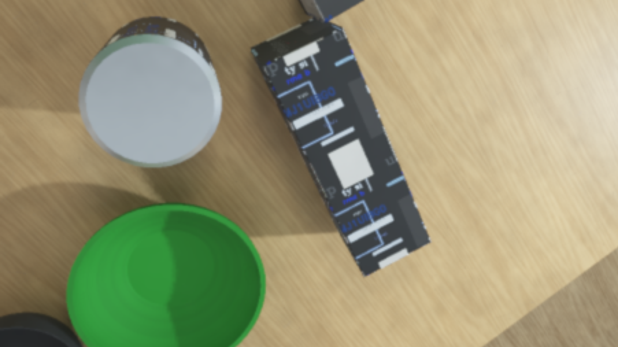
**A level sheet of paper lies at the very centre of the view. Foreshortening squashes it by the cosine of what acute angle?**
Approximately 22 deg

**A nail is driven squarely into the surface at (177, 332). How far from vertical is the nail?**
Approximately 41 deg

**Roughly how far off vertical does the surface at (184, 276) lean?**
Approximately 90 deg

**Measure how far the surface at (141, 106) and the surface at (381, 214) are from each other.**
Approximately 177 millimeters

